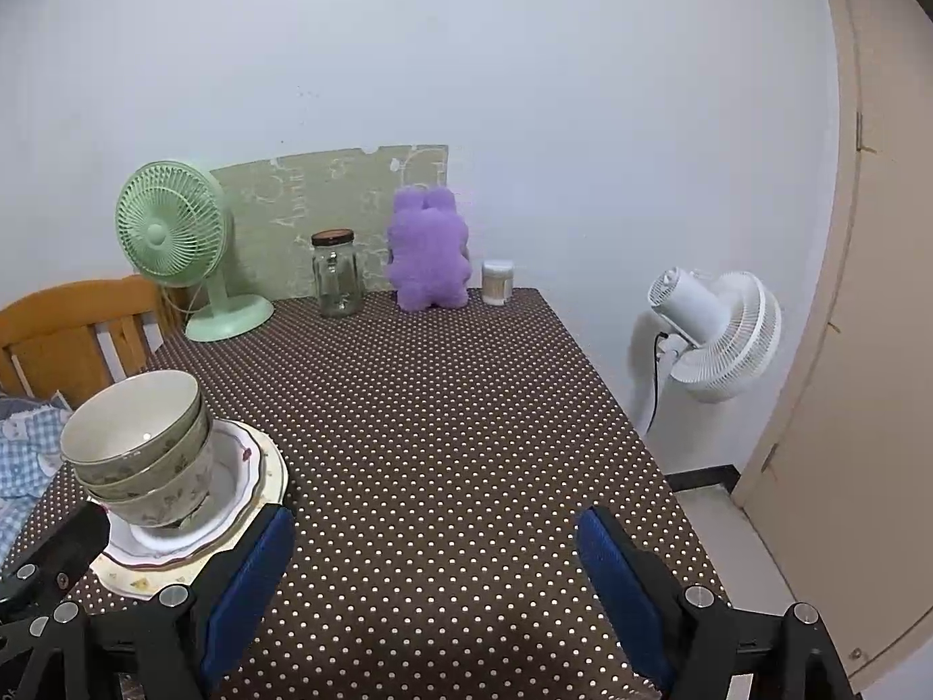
Left/right direction to push the green desk fan at pixel 173,217 to the white fan at pixel 725,321: right.
direction to move the purple plush toy to reach the large bowl at pixel 139,418, left or right: left
The green desk fan at pixel 173,217 is the target; the vertical direction the large bowl at pixel 139,418 needs to travel in the image is up.
With the large bowl at pixel 139,418 as reference, camera depth of the green desk fan at pixel 173,217: farther.
Vertical direction of the purple plush toy from the large bowl at pixel 139,418 in the frame: up
the large bowl at pixel 139,418 is the destination; in depth from the camera, the white fan at pixel 725,321 goes closer
